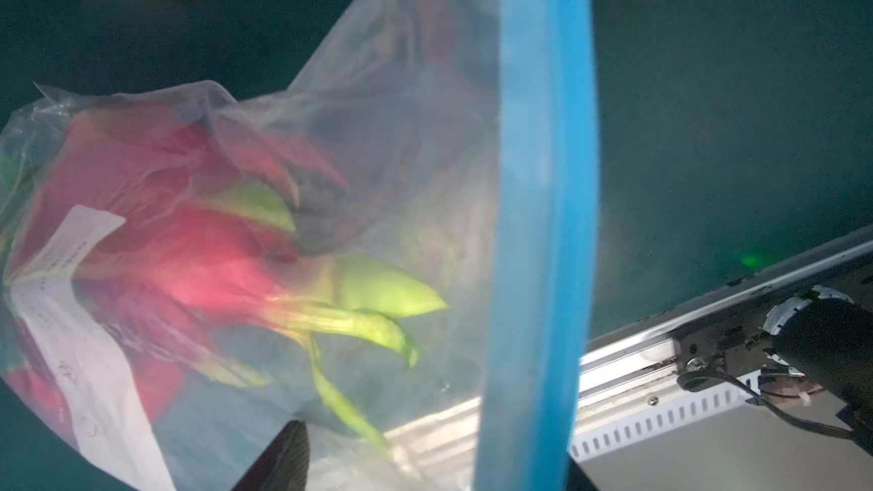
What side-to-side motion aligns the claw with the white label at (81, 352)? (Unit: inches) It's 6.0 inches left.
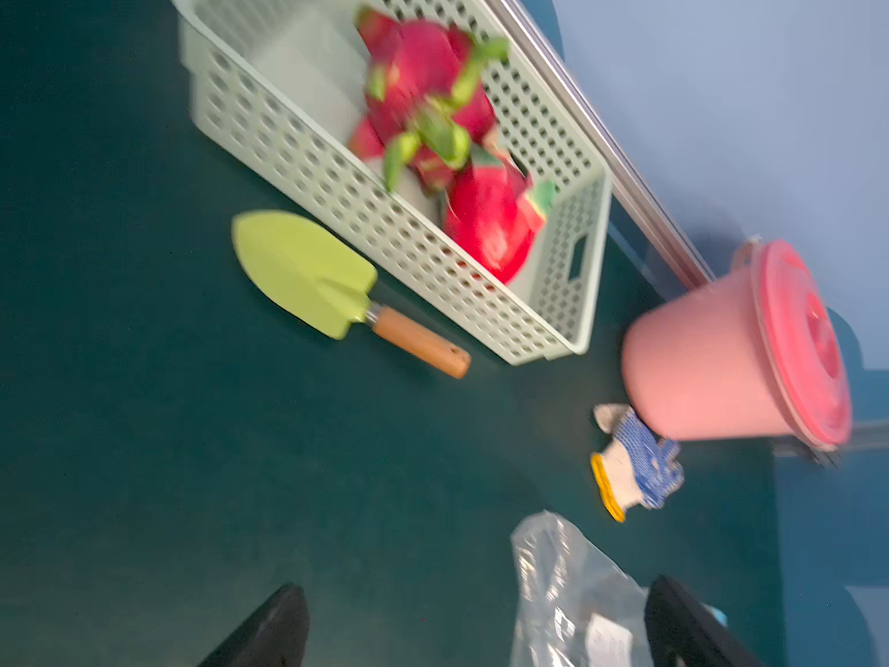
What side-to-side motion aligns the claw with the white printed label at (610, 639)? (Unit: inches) It's 5.1 inches right.
